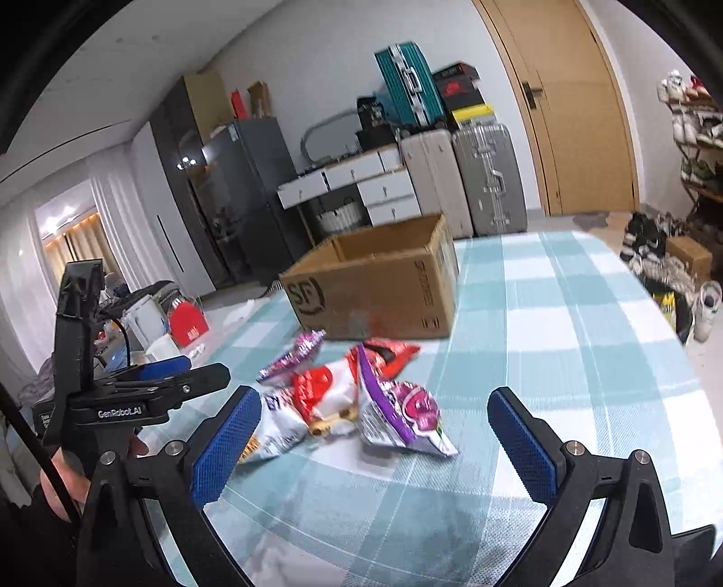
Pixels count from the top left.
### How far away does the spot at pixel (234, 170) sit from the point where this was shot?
The camera is 191.3 centimetres from the spot at pixel (234, 170).

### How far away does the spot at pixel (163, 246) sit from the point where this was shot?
The camera is 273.2 centimetres from the spot at pixel (163, 246).

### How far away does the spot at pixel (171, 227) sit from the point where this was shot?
The camera is 256.6 centimetres from the spot at pixel (171, 227).

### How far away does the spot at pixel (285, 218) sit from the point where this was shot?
The camera is 212.5 centimetres from the spot at pixel (285, 218).

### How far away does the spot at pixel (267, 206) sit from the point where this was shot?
The camera is 200.9 centimetres from the spot at pixel (267, 206).

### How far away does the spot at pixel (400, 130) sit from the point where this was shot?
The camera is 149.4 centimetres from the spot at pixel (400, 130).

